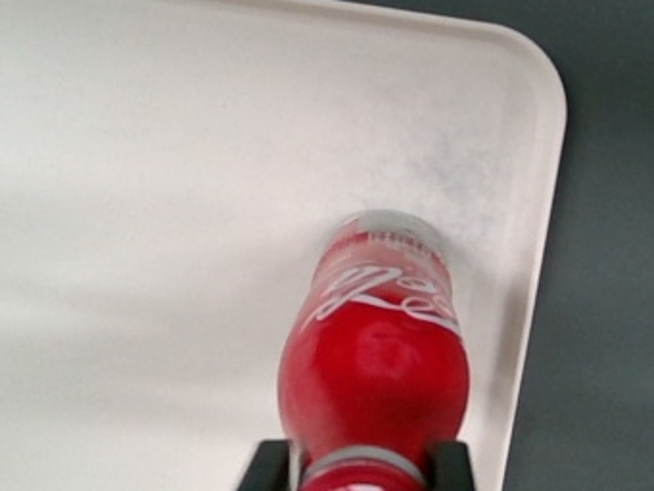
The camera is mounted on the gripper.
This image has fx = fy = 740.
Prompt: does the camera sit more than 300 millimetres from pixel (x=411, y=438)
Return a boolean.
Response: false

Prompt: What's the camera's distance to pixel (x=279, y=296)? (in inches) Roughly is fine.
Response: 12 inches

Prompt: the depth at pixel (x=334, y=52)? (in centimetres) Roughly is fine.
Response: 30 centimetres

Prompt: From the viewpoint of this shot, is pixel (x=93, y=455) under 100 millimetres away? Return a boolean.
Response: false

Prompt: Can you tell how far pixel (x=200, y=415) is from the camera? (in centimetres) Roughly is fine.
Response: 32 centimetres

